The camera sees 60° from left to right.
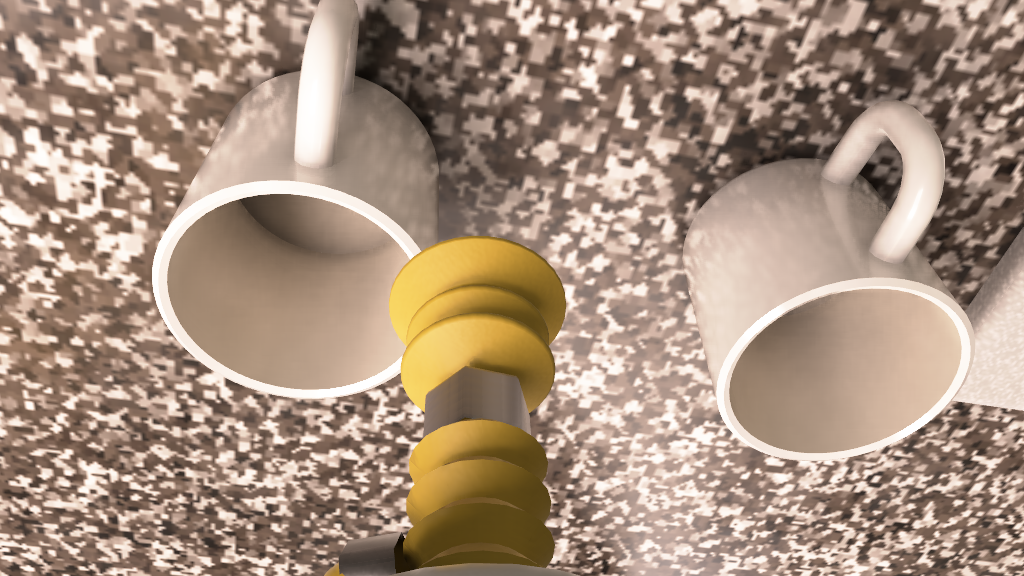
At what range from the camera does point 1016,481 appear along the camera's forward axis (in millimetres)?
433

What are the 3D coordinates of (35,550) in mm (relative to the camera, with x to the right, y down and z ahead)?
(-239, 132, 444)

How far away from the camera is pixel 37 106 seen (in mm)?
294

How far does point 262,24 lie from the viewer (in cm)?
27.9

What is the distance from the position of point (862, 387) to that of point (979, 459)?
0.501ft

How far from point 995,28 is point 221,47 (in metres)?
0.251

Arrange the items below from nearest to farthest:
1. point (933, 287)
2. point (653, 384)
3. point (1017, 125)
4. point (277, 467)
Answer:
1. point (933, 287)
2. point (1017, 125)
3. point (653, 384)
4. point (277, 467)

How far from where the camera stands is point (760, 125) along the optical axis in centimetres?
30.7

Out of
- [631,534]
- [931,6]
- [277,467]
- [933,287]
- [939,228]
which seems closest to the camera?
[933,287]

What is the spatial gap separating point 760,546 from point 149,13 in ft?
1.235

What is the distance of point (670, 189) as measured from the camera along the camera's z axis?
32.2 centimetres

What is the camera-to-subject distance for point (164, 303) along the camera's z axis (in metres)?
0.251

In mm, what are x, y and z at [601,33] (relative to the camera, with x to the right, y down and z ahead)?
(29, -82, 284)

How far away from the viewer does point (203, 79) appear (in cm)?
29.0

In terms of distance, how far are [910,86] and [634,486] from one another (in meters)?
0.221

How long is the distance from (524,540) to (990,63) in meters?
0.278

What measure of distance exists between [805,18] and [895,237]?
79 millimetres

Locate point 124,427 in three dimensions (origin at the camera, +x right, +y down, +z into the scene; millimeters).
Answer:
(-171, 62, 390)

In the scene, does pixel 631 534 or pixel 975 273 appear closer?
pixel 975 273

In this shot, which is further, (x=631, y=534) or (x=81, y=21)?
(x=631, y=534)

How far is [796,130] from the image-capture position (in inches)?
12.14

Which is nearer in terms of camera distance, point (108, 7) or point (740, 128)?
point (108, 7)

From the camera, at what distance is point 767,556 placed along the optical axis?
466 millimetres
